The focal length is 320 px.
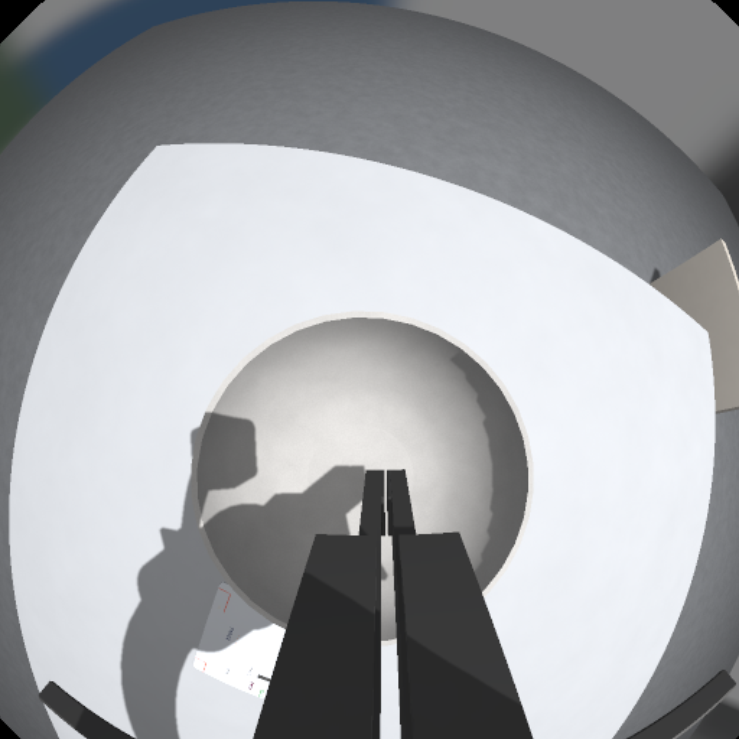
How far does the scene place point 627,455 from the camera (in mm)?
186

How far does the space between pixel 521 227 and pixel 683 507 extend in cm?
32.0

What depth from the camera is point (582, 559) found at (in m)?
0.163

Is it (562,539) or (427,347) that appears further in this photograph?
(562,539)

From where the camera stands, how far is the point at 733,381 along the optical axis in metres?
0.533

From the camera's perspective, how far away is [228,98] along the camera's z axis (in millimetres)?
1089

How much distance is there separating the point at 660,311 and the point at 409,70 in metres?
2.042

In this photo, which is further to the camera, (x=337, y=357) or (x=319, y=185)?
(x=319, y=185)

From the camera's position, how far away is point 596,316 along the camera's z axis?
0.212 metres

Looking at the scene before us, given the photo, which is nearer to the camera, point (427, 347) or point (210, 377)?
point (427, 347)

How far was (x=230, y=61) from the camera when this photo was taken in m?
1.237

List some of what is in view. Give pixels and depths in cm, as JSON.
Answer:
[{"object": "bowl", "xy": [344, 425], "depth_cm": 17.0}, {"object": "card", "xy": [238, 644], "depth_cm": 13.1}]

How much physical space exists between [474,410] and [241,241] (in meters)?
0.186

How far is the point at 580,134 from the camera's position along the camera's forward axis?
132.9 centimetres

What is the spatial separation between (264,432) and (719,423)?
6.928ft

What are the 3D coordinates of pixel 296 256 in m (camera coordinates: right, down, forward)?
(-0.049, -0.076, 0.197)

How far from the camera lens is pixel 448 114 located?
1156mm

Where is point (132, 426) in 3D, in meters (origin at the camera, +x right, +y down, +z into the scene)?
(-0.152, 0.035, 0.160)
